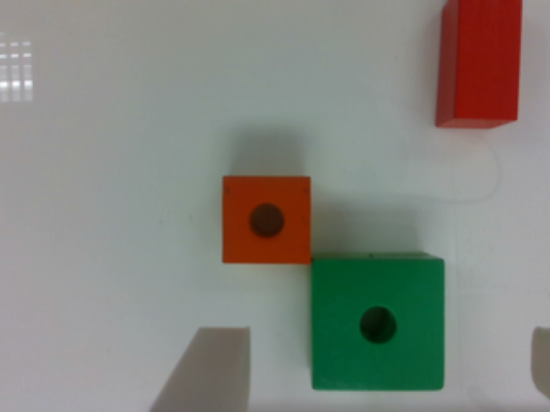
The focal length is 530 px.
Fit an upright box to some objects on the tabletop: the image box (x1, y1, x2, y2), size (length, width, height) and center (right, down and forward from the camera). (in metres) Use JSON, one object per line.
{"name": "green block", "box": [311, 254, 445, 391], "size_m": [0.058, 0.056, 0.033], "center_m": [0.045, 0.050, 0.244]}

